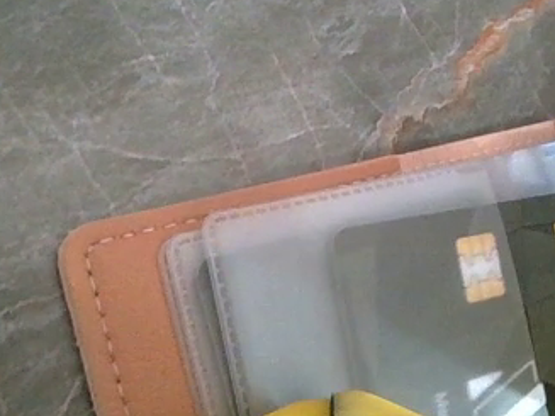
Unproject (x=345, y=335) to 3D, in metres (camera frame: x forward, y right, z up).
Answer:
(0.103, 0.011, -0.020)

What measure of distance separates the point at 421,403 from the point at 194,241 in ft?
0.143

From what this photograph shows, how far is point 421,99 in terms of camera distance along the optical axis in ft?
0.416

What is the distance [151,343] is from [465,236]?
54 mm

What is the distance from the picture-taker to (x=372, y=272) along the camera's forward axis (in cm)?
10.6

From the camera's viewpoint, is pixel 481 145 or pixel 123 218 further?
pixel 481 145

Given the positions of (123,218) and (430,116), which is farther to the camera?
(430,116)

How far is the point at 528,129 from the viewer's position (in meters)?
0.137

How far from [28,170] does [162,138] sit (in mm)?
20

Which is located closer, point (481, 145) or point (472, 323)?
point (472, 323)

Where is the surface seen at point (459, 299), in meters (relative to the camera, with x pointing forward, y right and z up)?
(0.109, 0.030, -0.015)

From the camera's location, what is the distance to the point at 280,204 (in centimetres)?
10.3

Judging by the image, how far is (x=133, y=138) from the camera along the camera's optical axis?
101 millimetres

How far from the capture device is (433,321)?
0.107 metres

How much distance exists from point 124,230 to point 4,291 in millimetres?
17

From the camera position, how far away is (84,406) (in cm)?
9.2

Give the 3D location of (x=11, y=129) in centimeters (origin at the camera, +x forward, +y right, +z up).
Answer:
(9.4, -3.6, 1.1)

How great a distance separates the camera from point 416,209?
0.112 m

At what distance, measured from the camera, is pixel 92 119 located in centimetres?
9.9
